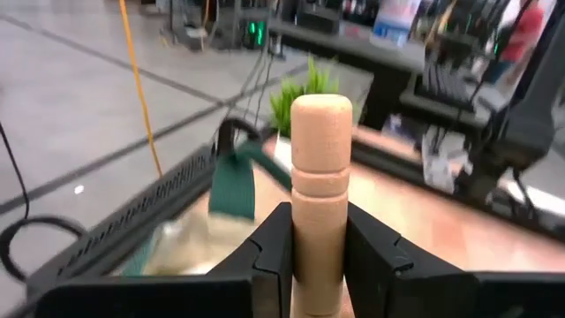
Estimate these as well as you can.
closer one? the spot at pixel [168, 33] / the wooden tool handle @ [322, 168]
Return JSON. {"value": "wooden tool handle @ [322, 168]"}
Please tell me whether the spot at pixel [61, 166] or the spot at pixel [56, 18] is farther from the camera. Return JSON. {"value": "spot at pixel [56, 18]"}
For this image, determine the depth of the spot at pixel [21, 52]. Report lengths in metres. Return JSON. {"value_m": 2.760}
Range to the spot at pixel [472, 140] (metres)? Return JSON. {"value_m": 0.477}
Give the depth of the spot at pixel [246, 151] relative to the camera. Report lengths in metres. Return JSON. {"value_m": 0.175}
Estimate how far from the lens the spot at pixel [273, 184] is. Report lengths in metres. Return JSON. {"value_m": 0.419}
